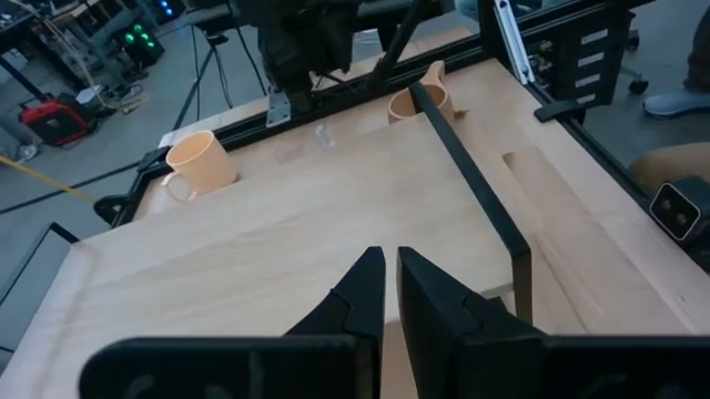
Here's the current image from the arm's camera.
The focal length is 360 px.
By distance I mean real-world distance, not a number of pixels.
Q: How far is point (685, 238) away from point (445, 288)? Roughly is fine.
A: 369 mm
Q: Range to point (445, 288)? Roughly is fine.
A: 76 mm
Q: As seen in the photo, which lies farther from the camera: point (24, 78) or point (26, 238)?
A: point (24, 78)
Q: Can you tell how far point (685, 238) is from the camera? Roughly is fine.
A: 321 mm
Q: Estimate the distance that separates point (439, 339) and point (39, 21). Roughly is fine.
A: 4851 mm
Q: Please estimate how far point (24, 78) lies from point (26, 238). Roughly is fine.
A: 2001 mm
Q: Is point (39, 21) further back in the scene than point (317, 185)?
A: yep
